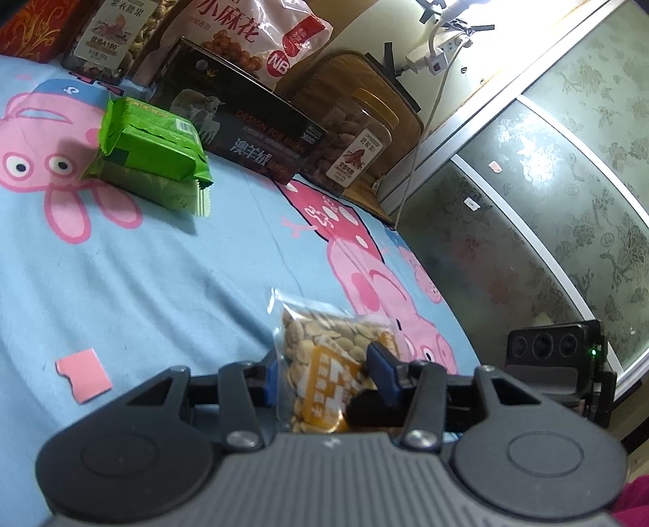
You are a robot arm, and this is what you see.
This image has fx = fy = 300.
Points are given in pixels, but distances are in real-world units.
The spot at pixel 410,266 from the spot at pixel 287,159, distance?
30.5 cm

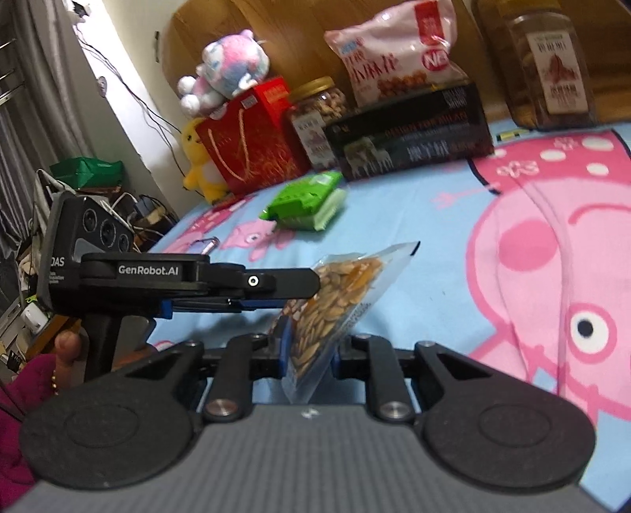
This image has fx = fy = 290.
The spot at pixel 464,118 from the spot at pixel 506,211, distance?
13.5 cm

